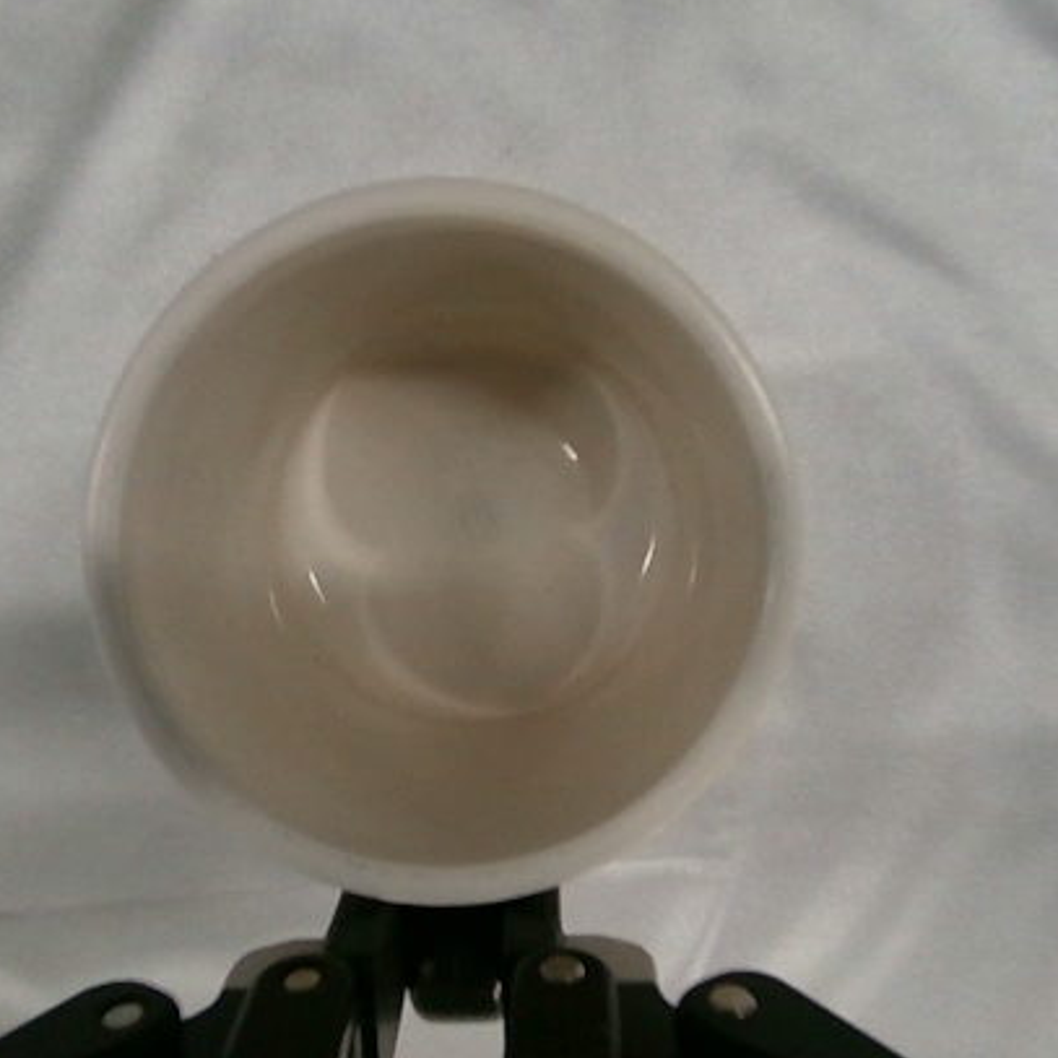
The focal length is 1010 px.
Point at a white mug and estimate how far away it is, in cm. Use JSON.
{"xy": [440, 526], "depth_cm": 20.0}
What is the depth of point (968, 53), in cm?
27.0
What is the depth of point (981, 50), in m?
0.270
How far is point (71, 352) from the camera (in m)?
0.295
